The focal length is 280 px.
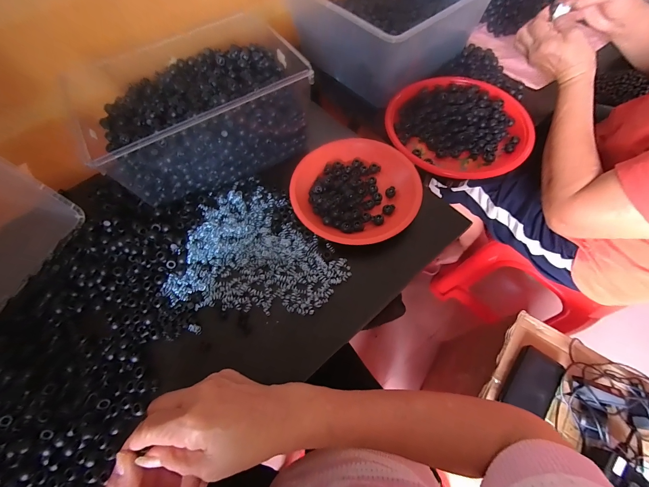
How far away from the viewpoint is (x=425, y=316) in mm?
1048

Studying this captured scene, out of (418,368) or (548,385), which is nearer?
(548,385)

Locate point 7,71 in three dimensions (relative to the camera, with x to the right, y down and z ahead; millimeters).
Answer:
(-663, -360, 592)

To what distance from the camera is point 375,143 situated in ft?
1.50

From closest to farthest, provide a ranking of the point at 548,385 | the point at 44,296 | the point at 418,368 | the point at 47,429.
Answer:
the point at 47,429 → the point at 44,296 → the point at 548,385 → the point at 418,368

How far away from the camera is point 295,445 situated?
0.23m

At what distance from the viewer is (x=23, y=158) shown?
2.240ft

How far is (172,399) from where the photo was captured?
0.24m

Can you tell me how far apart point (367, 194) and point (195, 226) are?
26.4 centimetres

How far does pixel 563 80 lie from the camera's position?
490 mm

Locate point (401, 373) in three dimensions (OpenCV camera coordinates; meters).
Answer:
(0.277, 0.469, 1.020)

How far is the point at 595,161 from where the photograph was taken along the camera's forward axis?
1.489ft

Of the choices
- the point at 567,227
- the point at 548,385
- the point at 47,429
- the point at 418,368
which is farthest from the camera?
the point at 418,368

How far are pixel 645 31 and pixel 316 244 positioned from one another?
0.72 m

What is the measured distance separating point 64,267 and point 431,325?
41.09 inches

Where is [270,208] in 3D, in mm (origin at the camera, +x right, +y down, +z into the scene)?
(-85, -54, 443)

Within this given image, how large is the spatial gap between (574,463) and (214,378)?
0.29 m

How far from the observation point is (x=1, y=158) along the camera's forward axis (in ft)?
2.01

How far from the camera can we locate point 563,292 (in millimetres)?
703

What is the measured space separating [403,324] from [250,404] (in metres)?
0.89

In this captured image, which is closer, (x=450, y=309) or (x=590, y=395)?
(x=590, y=395)

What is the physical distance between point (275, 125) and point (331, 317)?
0.965ft

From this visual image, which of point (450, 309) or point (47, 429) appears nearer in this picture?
point (47, 429)
